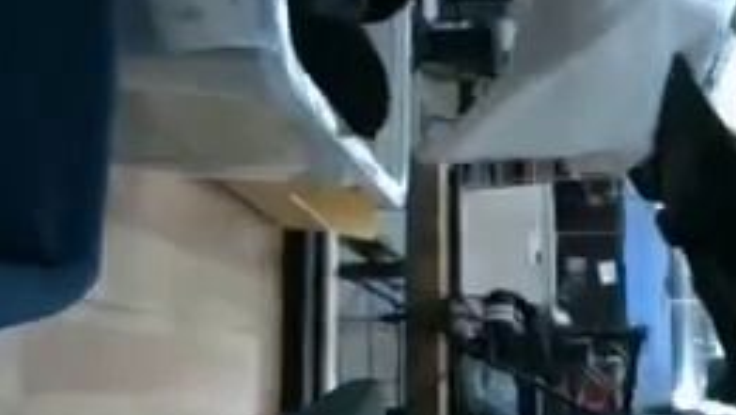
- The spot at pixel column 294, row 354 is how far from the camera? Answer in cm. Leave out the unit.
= 82.3
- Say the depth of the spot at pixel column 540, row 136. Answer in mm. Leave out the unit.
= 456
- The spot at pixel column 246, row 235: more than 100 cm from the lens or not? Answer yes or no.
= No
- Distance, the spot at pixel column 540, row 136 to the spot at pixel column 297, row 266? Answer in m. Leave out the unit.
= 0.418
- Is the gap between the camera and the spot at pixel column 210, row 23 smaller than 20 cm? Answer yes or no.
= No
